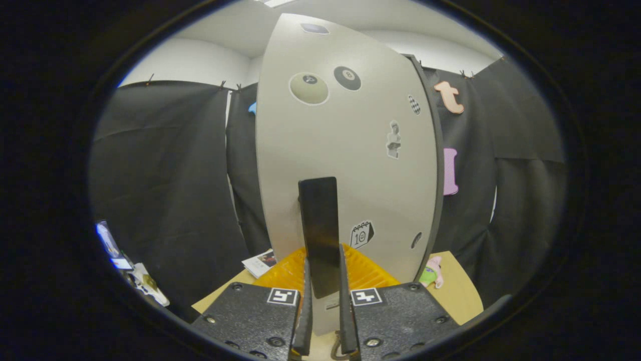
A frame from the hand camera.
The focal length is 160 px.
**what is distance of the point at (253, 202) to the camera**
669 millimetres

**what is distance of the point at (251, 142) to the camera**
647 millimetres

